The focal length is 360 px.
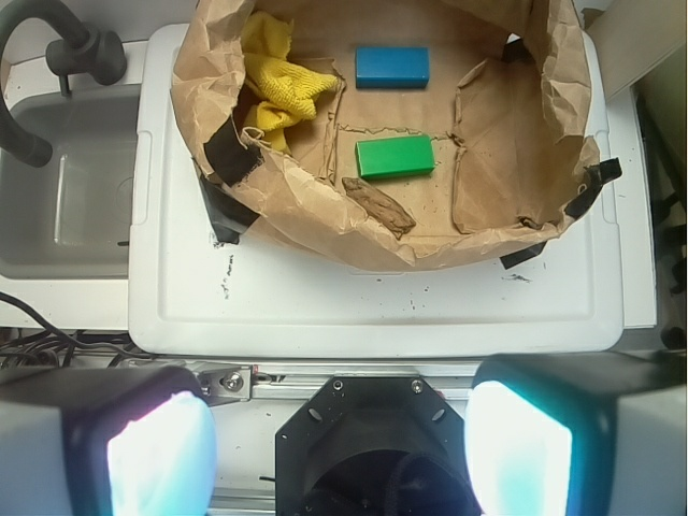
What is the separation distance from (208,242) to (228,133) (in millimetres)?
143

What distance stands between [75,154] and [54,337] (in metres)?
0.174

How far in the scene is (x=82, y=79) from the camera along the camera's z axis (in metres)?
0.317

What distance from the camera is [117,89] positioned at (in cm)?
31.6

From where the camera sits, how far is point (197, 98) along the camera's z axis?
0.606ft

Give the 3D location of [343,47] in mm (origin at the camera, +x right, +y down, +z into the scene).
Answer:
(14, -186, 298)

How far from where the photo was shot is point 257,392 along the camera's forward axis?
280 millimetres

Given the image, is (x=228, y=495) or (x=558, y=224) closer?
(x=558, y=224)

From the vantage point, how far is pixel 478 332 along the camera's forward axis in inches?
10.99

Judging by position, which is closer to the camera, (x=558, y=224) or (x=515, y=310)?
(x=558, y=224)

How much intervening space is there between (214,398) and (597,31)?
0.461m

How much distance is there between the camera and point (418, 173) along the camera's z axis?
28.8 centimetres

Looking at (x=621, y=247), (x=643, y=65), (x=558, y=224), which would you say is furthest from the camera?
(x=621, y=247)

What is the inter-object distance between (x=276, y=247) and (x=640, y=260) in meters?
0.309

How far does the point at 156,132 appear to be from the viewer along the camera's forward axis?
0.983ft

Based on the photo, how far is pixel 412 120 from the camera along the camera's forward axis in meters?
0.299

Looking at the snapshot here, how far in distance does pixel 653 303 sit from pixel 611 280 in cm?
4.6

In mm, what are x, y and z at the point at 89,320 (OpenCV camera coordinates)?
(-204, 50, 296)

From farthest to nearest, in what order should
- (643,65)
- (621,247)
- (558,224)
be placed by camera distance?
(621,247), (643,65), (558,224)

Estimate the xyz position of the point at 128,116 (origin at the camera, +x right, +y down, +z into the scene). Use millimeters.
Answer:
(-186, -138, 322)

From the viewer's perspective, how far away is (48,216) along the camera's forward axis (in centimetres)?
32.2

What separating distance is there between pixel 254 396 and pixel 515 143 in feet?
0.986
